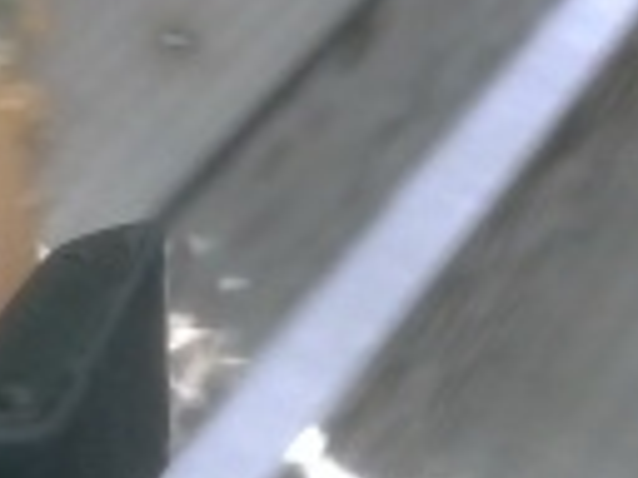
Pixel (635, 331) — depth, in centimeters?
24.1
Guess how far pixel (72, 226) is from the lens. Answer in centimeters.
26.1
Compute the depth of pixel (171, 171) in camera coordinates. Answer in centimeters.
26.7
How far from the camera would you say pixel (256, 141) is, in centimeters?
18.5
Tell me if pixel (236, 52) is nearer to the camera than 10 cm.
No
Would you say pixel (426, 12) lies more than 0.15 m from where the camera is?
Yes
